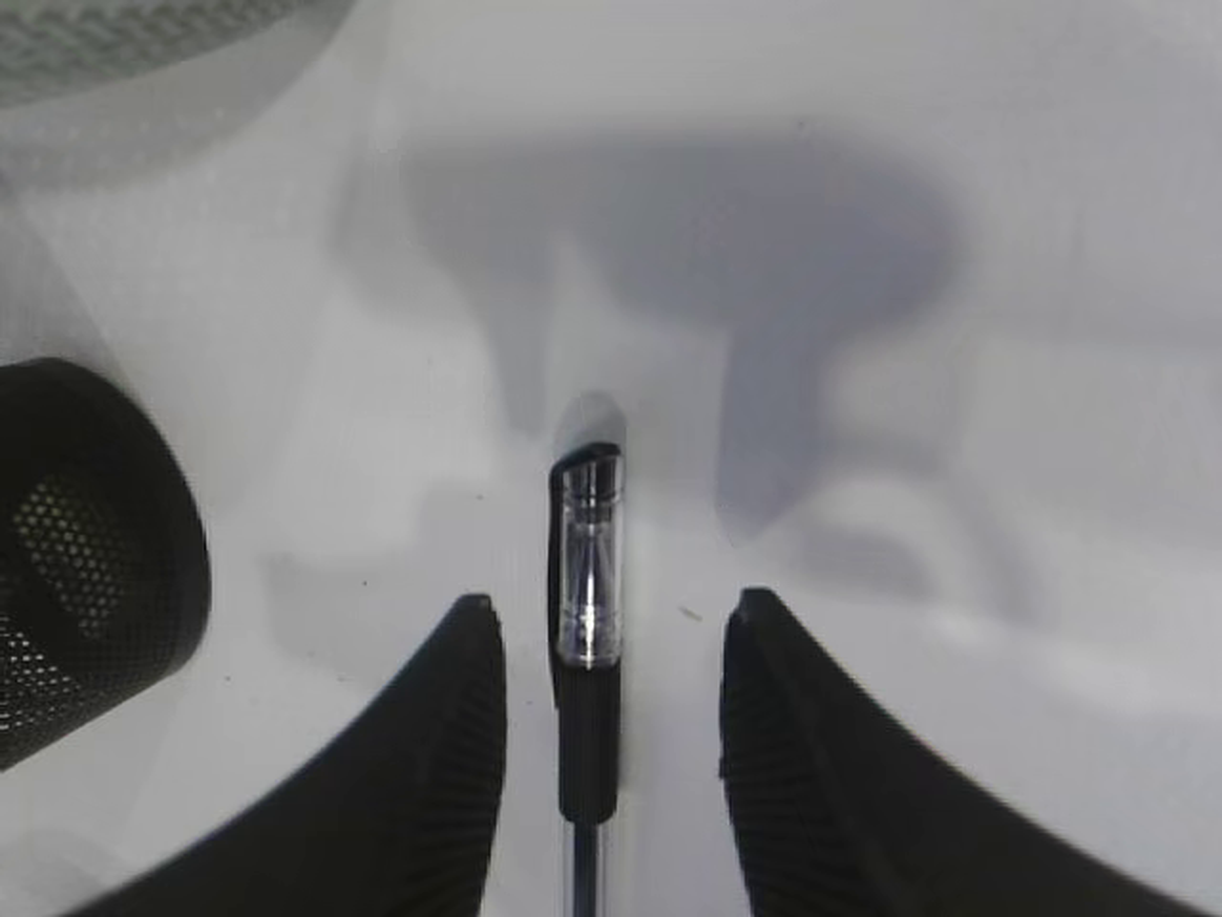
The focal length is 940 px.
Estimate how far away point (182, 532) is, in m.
0.198
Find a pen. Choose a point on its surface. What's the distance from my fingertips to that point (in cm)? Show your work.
Where the fingertips would meet: pixel (605, 617), depth ≈ 12.1 cm
Pen: pixel (587, 478), depth ≈ 14.2 cm
Ahead = object depth - fingertip depth = 14.2 - 12.1 = 2.1 cm
Right of the fingertips ≈ -0.3 cm
Down from the fingertips ≈ -1.7 cm
Total distance = sqrt(ahead^2 + right^2 + down^2) = sqrt(2.1^2 + (-0.3)^2 + (-1.7)^2) = 2.7 cm
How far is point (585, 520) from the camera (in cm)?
14.5
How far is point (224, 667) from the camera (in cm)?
21.3
